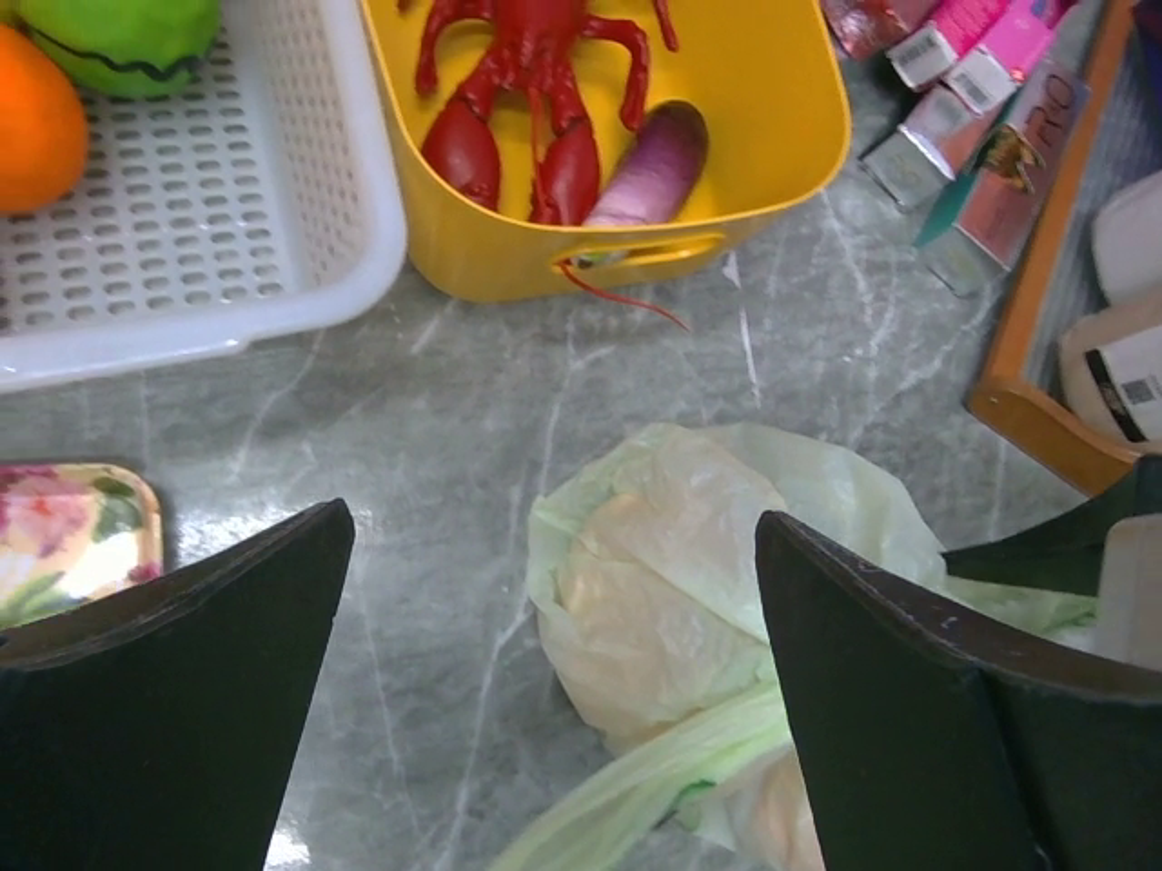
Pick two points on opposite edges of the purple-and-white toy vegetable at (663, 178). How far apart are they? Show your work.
Actual span ≈ 3.8 cm
Edges: (623, 156), (688, 193)
Apparent span = sqrt((688 - 623)^2 + (193 - 156)^2) = 75 px
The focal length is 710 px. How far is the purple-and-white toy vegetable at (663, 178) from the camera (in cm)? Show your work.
Depth = focal length * actual span / apparent span = 710 * 3.8 / 75 = 36.0 cm
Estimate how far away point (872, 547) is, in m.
0.29
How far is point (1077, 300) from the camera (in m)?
0.49
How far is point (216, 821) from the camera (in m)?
0.10
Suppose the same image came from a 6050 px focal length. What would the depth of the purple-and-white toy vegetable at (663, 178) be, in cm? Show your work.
Depth = focal length * actual span / apparent span = 6050 * 3.8 / 75 = 306.5 cm
